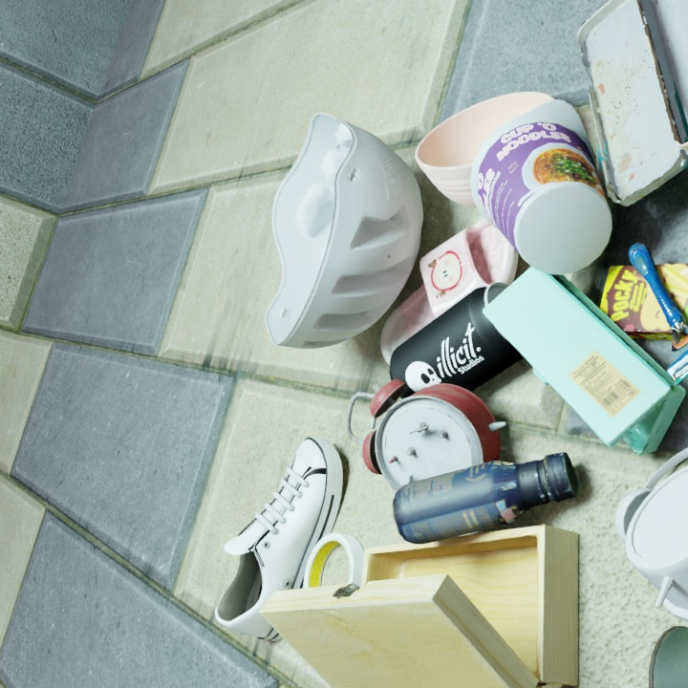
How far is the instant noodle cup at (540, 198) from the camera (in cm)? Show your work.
Endpoints: (514, 118), (564, 275)
Physical size ≈ 14.5 cm
Size in pixels = √((564 - 514)² + (275 - 118)²) = 165 px
Focal length ≈ 880 px
Distance = focal length · physical size / size in pixels = 880 · 14.5 / 165 = 77.3 cm
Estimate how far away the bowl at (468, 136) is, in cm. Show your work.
Endpoints: (534, 92), (453, 202)
Physical size ≈ 13.9 cm
Size in pixels = √((534 - 453)² + (202 - 92)²) = 137 px
Distance = focal length · physical size / size in pixels = 880 · 13.9 / 137 = 89.3 cm
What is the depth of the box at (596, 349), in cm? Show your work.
Endpoints: (506, 287), (663, 438)
Physical size ≈ 18.1 cm
Size in pixels = √((663 - 506)² + (438 - 287)²) = 218 px
Distance = focal length · physical size / size in pixels = 880 · 18.1 / 218 = 73.1 cm
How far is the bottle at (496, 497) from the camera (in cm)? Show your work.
Endpoints: (395, 521), (575, 473)
Physical size ≈ 16.3 cm
Size in pixels = √((575 - 395)² + (521 - 473)²) = 186 px
Distance = focal length · physical size / size in pixels = 880 · 16.3 / 186 = 77.1 cm
